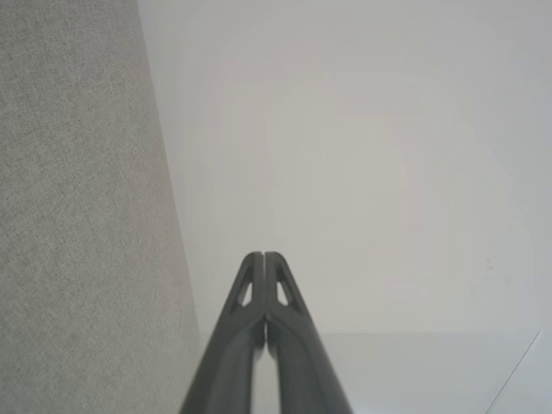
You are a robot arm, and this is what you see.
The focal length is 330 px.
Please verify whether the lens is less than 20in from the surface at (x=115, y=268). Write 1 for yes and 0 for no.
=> 1
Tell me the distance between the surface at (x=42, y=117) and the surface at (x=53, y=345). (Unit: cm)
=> approximately 14cm
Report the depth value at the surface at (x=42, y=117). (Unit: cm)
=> approximately 19cm
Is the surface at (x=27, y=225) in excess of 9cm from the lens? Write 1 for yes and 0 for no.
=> 1
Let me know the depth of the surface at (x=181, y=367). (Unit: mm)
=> approximately 439mm
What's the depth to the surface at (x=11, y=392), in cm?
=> approximately 17cm
